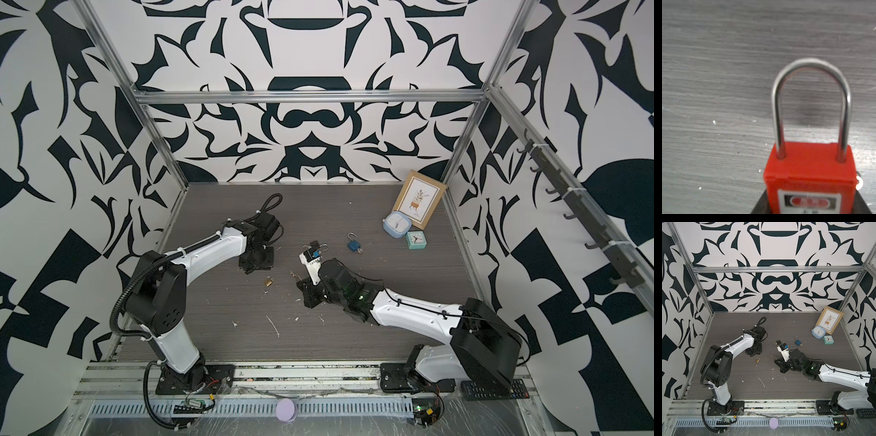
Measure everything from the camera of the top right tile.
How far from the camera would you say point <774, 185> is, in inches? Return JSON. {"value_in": 3}
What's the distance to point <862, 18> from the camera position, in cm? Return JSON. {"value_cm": 10}
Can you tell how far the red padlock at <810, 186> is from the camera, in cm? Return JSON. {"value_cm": 6}
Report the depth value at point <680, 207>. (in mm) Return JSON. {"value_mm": 204}
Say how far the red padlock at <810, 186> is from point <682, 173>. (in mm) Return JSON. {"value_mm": 163}
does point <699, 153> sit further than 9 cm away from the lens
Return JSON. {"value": true}
